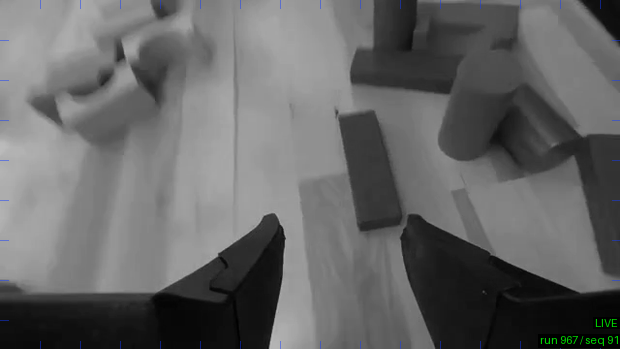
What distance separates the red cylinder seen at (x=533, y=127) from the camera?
16.7 cm

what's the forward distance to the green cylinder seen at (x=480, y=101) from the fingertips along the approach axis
5.4 cm

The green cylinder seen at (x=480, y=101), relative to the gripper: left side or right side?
Right

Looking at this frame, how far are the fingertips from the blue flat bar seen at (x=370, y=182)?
7.6 cm

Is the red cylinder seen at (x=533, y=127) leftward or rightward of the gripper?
Right

